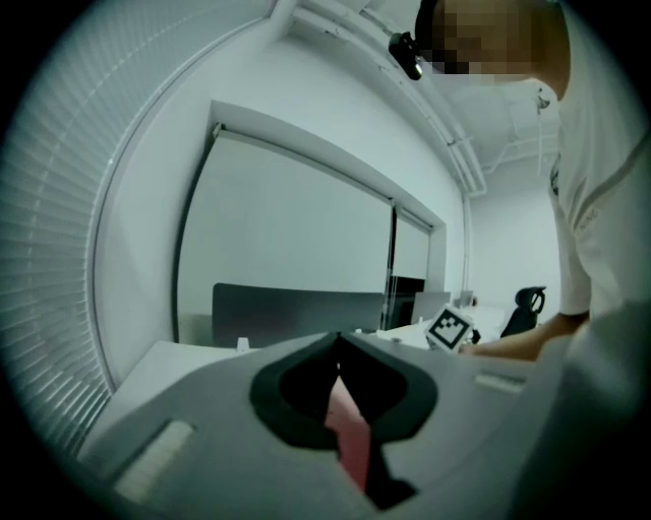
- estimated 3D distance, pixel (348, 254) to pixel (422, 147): 1.74 m
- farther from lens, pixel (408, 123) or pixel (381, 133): Pixel (408, 123)
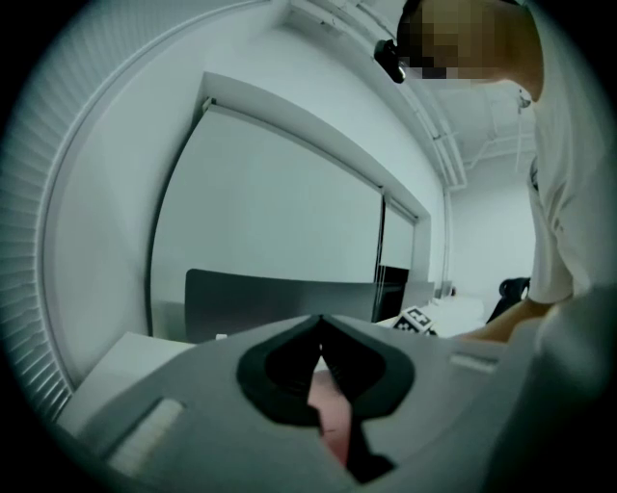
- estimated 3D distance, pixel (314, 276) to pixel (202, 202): 0.67 m
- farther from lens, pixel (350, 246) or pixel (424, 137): Pixel (424, 137)
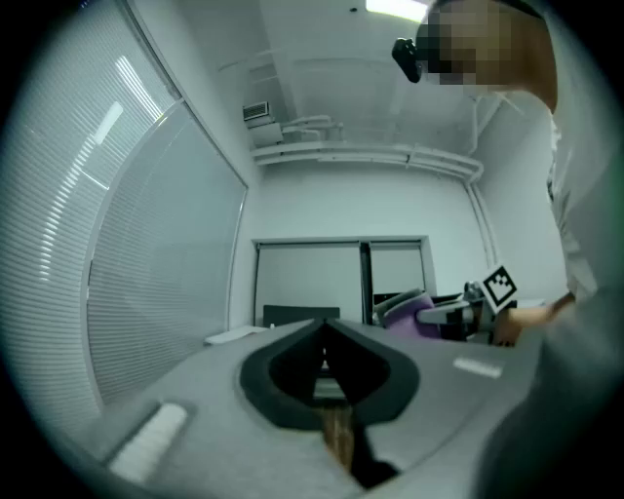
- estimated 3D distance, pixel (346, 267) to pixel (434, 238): 1.29 m
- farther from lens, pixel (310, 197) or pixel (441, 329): Pixel (310, 197)
